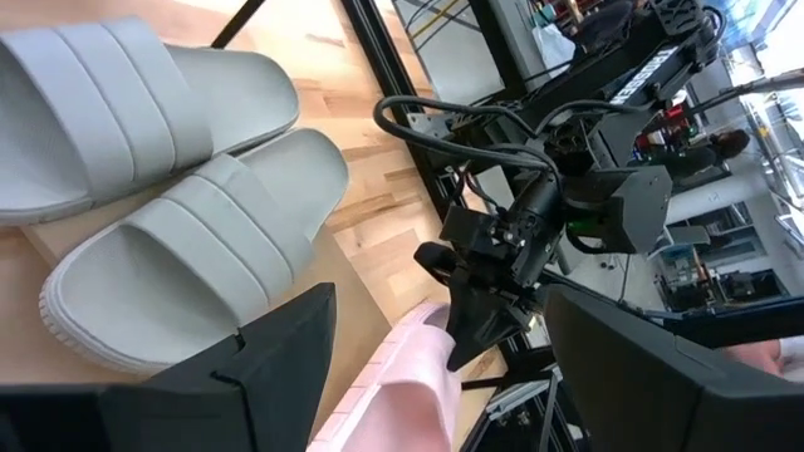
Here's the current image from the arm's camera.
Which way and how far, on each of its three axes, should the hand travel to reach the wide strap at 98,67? 181 mm to the left, then 64 mm up, then 143 mm forward
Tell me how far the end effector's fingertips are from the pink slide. roughly 271 mm
